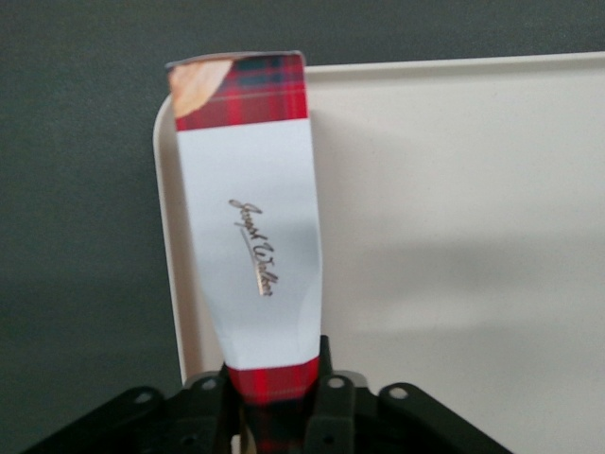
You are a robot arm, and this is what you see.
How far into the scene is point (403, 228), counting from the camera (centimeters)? about 20.5 centimeters
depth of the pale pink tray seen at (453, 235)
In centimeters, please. about 20.7 centimeters
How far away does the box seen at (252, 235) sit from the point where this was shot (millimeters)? about 111 millimeters
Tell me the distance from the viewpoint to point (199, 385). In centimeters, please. about 11.6 centimeters
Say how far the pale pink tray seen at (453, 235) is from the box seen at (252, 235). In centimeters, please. about 13.8 centimeters
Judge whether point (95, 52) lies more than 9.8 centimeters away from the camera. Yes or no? yes
